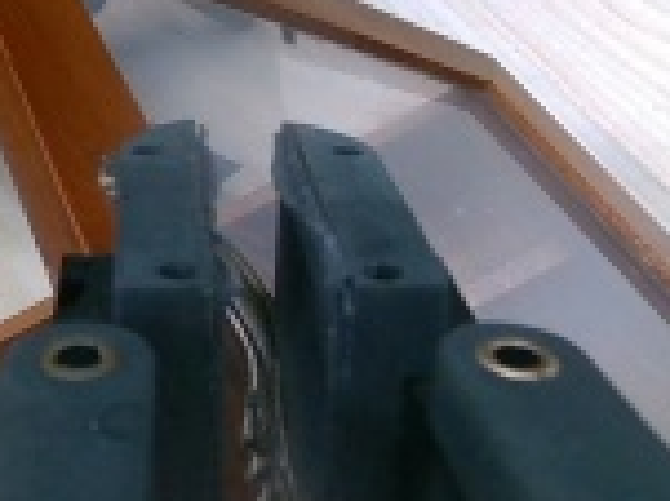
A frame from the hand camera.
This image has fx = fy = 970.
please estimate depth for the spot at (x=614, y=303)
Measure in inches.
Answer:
That's 11.3 in.
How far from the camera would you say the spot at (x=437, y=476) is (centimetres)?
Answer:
Roughly 7.9 cm.
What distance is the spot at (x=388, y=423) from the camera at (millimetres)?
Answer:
About 85 mm from the camera.
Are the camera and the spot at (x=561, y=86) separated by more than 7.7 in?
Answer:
Yep
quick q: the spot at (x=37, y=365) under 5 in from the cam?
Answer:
Yep
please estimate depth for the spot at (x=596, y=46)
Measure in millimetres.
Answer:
Depth: 388 mm.
